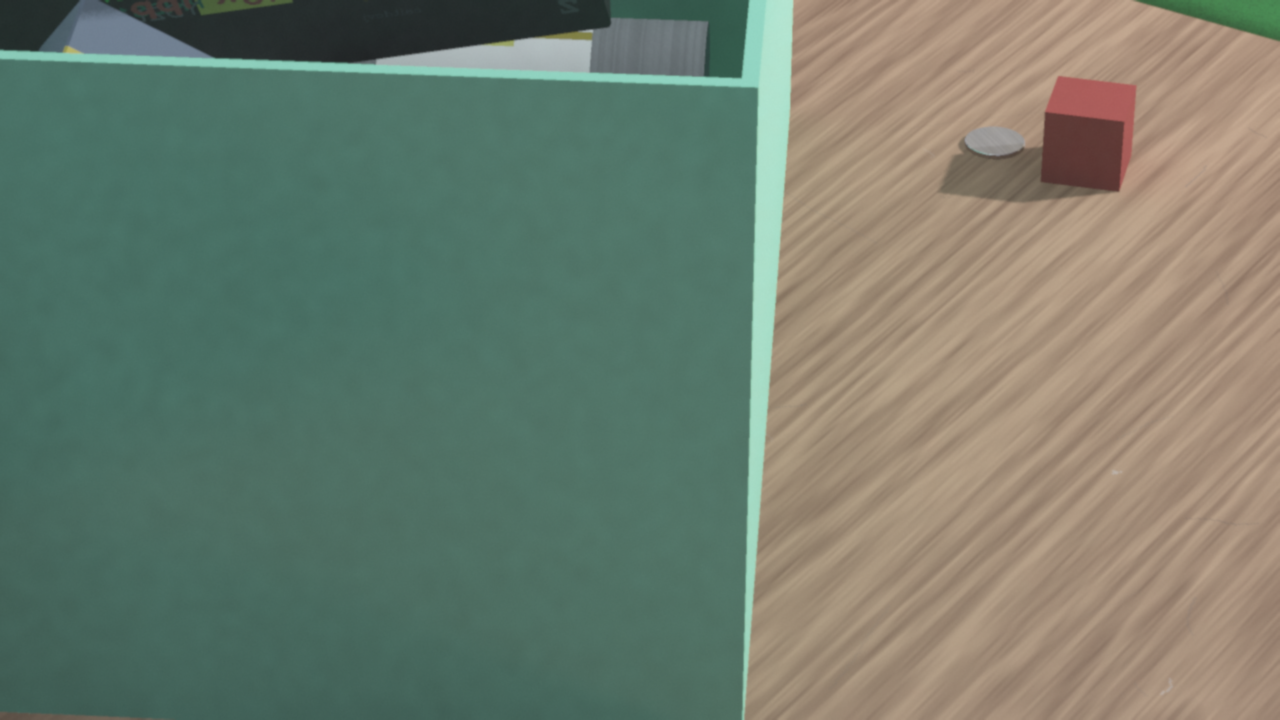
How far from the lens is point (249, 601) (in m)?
1.361

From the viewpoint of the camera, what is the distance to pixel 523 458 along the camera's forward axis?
52.32 inches

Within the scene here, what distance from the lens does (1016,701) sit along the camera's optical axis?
139.6 cm

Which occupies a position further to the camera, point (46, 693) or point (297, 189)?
point (46, 693)

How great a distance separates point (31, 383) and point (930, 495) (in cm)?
31.8

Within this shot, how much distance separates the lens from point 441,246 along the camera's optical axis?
4.247ft

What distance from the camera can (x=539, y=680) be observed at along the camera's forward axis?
136.9 centimetres

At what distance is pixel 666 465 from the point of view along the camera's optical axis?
1327 mm

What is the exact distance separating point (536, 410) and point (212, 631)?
0.126 meters

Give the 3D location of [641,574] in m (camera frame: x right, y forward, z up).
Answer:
(0.000, 1.347, -0.062)

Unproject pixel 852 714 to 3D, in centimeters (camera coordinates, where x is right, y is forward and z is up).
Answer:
(6.4, 139.0, -10.6)

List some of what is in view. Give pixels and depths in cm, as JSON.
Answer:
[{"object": "coin", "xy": [994, 142], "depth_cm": 169.5}]

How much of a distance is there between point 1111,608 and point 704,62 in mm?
288

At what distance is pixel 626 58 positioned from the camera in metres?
1.626

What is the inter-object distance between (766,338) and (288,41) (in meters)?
0.183

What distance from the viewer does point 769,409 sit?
60.56 inches

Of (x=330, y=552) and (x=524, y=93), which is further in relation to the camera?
(x=330, y=552)

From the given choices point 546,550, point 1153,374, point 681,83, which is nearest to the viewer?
point 681,83
